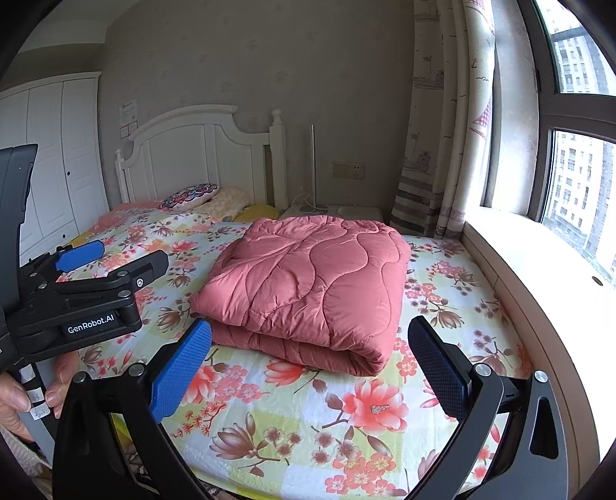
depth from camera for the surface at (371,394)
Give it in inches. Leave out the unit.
8.7

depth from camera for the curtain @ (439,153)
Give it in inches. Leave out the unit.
25.6

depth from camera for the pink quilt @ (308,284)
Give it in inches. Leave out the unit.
9.6

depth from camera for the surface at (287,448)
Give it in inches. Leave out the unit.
6.6

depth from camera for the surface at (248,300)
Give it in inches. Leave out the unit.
9.1

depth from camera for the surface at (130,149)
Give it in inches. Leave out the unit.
50.7

